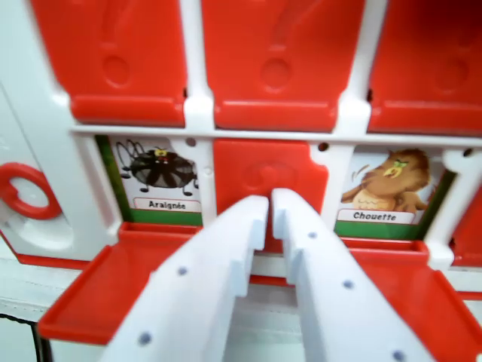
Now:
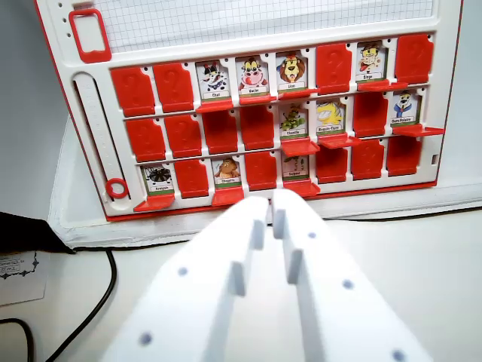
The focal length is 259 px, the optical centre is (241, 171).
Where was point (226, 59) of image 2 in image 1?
out of view
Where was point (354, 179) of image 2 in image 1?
out of view
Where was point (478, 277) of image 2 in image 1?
out of view
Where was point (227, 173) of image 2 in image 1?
[384, 195]
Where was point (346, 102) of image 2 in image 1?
out of view
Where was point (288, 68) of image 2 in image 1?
out of view
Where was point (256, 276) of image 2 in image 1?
out of view
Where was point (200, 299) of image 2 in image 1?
on the gripper
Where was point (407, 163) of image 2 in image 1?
out of view
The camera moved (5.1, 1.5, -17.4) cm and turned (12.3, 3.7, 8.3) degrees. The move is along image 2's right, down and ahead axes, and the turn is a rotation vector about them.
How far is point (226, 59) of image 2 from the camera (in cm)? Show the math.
Match in image 1: out of view, so can't triangulate
Estimated depth ≈ 20.8 cm
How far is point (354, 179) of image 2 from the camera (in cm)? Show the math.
Match in image 1: out of view, so can't triangulate
Estimated depth ≈ 24.7 cm
